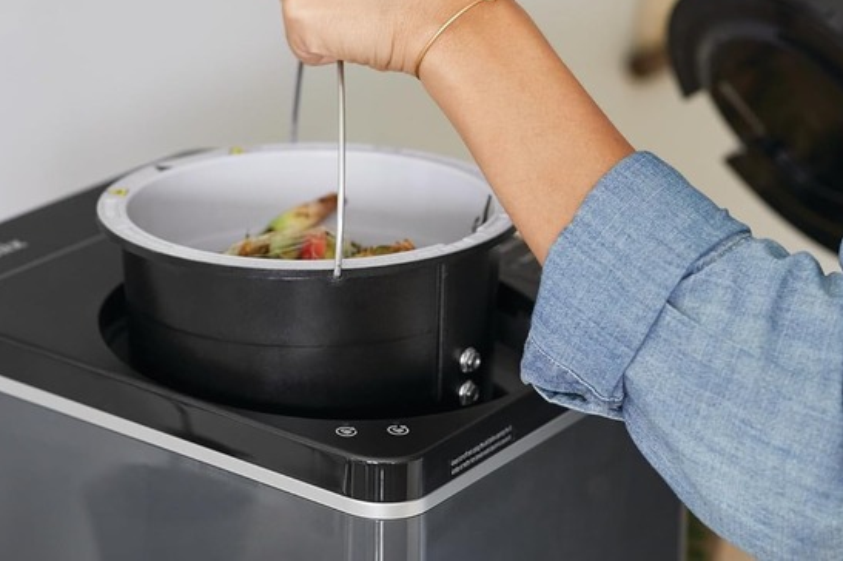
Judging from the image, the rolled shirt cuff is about 12.2 cm long.
